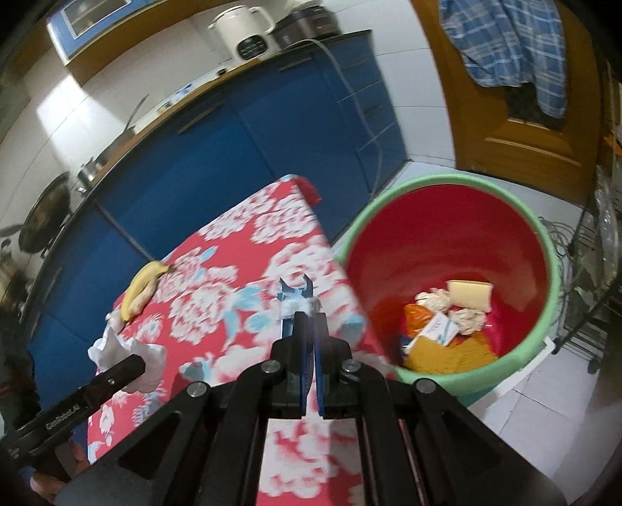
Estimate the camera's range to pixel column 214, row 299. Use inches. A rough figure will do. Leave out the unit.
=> 11
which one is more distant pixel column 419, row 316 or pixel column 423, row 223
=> pixel column 419, row 316
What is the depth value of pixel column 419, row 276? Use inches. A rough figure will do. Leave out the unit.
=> 15
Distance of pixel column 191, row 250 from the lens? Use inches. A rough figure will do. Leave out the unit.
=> 16
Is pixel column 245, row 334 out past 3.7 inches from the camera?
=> yes
